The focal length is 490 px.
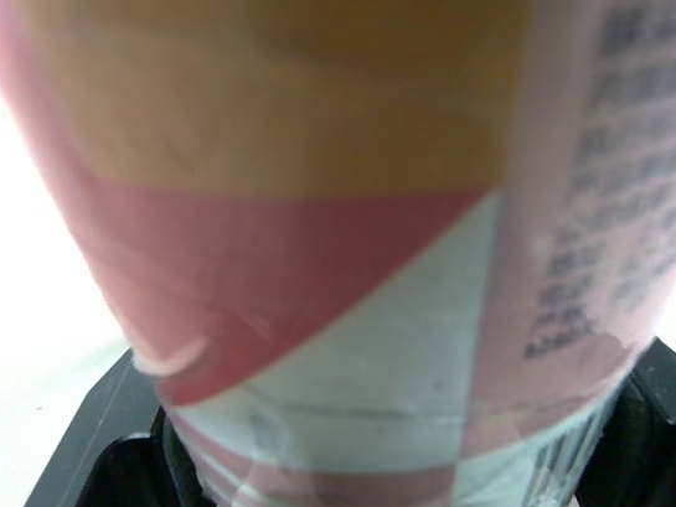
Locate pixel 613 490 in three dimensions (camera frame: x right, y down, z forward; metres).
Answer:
(0.037, 0.032, 0.066)

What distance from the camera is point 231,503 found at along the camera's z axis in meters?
0.067

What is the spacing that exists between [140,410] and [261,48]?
48 mm

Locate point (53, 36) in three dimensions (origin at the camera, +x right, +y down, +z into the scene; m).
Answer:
(-0.029, -0.023, 0.050)

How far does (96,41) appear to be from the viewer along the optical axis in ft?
0.157

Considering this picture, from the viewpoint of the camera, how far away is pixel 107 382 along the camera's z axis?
6.9 cm

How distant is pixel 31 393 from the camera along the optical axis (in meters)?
0.110

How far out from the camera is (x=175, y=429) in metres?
0.066

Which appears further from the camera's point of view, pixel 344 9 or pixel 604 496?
pixel 604 496

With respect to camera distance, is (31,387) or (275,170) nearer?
(275,170)

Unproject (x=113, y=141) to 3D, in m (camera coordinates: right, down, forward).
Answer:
(-0.024, -0.012, 0.053)

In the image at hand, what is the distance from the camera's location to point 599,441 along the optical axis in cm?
6.7

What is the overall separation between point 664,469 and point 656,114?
0.146 ft

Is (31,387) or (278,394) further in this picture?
(31,387)

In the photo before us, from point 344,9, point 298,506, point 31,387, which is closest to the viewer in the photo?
point 344,9

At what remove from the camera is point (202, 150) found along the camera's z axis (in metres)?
0.049

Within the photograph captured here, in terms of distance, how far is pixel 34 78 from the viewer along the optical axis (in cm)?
5.5

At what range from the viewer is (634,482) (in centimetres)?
6.3

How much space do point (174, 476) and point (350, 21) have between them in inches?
2.32

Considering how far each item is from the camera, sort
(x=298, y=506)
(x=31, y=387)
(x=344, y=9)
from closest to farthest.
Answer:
(x=344, y=9) < (x=298, y=506) < (x=31, y=387)

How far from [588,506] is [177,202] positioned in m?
0.069
